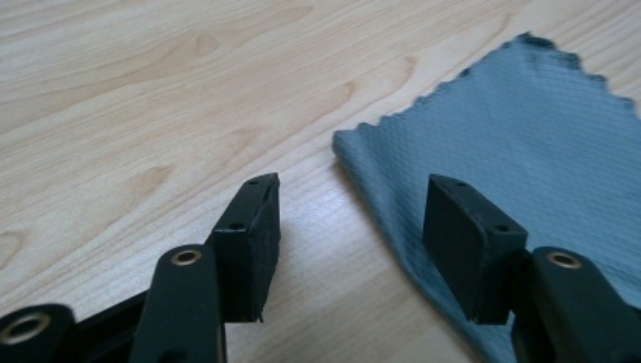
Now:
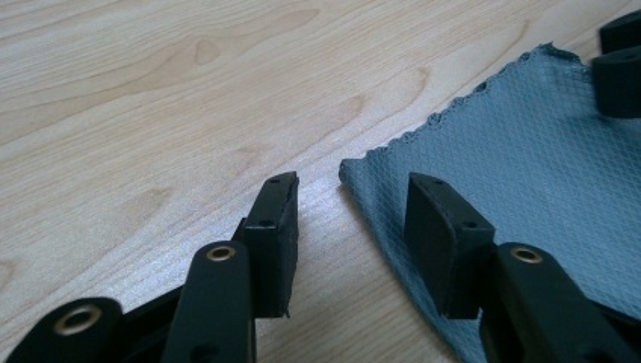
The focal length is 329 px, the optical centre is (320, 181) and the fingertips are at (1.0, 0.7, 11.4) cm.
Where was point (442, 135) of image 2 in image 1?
[427, 116]
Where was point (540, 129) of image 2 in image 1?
[521, 110]
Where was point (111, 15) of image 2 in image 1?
[117, 13]
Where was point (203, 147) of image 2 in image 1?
[203, 129]
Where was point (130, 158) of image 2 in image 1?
[134, 139]
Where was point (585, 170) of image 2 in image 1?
[563, 145]
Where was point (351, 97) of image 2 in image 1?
[342, 83]
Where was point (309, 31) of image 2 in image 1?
[303, 25]
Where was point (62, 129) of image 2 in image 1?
[70, 114]
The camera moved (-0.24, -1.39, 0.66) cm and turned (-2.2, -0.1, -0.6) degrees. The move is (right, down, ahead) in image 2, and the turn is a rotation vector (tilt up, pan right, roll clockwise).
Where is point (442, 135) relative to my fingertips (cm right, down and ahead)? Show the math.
In image 1: (427, 116)
Lens distortion: small
With the camera's turn undone = (427, 116) rotated by (2.2, 0.1, 0.6) degrees = (429, 104)
Shift in y = 104 - 135 = -31 px
Pixels from centre = 104 - 181 = -77 px
Depth = (focal length * move down - pixels from centre * move ahead) / shift = (329 * (-1.39) - (-77) * 0.66) / (-31) = (-457.31 - (-50.82)) / (-31) = -406.49 / (-31) = 13.1 cm
Right of the camera = (x - centre x) * depth / focal length = (442 - 320) * 13.1 / 329 = 4.9 cm
Down from the camera = (y - centre y) * depth / focal length = (135 - 181) * 13.1 / 329 = -1.8 cm
Offset = (right, down, depth) - fingertips = (4.9, -1.8, 13.1) - (1.0, 0.7, 11.4) = (3.9, -2.5, 1.7) cm
Would closing now pinch that exact spot? no
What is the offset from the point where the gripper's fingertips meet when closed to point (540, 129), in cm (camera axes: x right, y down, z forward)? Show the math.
In image 1: (521, 110)
Lens distortion: small
With the camera's turn undone = (521, 110) rotated by (2.2, 0.1, 0.6) degrees = (524, 99)
Shift in y = 99 - 129 = -30 px
Pixels from centre = 99 - 181 = -82 px
Depth = (focal length * move down - pixels from centre * move ahead) / shift = (329 * (-1.39) - (-82) * 0.66) / (-30) = (-457.31 - (-54.12)) / (-30) = -403.19 / (-30) = 13.4 cm
Right of the camera = (x - centre x) * depth / focal length = (540 - 320) * 13.4 / 329 = 9.0 cm
Down from the camera = (y - centre y) * depth / focal length = (129 - 181) * 13.4 / 329 = -2.1 cm
Offset = (right, down, depth) - fingertips = (9.0, -2.1, 13.4) - (1.0, 0.7, 11.4) = (8.0, -2.8, 2.0) cm
Would closing now pinch that exact spot? no
